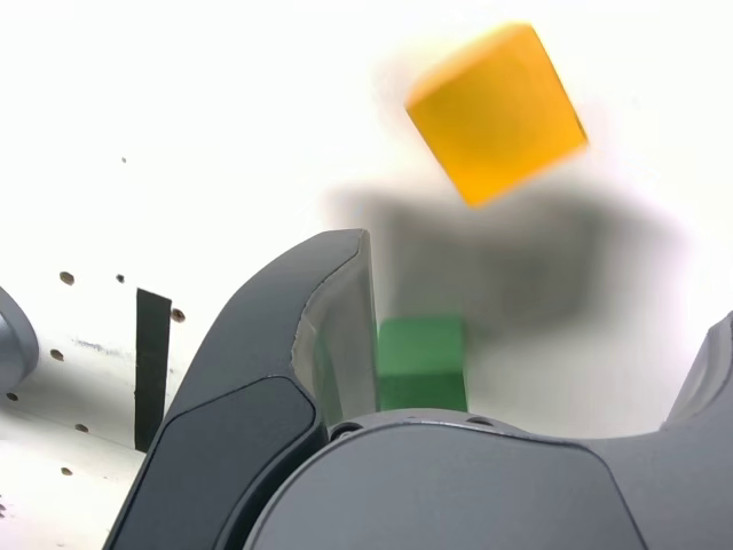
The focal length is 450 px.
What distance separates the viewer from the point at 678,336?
204 millimetres

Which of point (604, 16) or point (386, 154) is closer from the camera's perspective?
point (604, 16)

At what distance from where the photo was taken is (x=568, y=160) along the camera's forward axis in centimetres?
17.2

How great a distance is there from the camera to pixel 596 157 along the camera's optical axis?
0.557ft

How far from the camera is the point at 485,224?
191mm

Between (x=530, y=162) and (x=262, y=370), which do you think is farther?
(x=530, y=162)

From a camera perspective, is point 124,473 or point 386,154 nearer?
point 386,154

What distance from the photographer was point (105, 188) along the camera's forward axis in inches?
8.32

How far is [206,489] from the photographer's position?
0.198 feet

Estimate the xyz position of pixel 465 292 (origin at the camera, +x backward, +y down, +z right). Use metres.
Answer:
(-0.210, 0.008, 0.048)

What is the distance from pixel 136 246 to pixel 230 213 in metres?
0.06

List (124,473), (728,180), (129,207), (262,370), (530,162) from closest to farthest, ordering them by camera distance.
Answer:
(262,370), (530,162), (728,180), (129,207), (124,473)

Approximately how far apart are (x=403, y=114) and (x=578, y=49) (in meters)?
0.06

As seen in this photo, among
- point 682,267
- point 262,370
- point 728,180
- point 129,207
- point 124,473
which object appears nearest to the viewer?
point 262,370

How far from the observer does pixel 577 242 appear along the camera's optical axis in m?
0.19

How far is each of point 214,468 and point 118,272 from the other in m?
0.21

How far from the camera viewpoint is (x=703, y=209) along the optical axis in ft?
0.57

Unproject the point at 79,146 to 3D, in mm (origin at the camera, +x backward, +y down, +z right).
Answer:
(-202, -59, -129)

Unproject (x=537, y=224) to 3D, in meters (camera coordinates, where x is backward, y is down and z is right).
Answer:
(-0.187, -0.022, 0.073)

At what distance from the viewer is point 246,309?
0.298ft

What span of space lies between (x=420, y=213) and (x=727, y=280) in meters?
0.13

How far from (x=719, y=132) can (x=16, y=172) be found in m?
0.30

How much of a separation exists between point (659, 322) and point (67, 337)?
0.32 metres
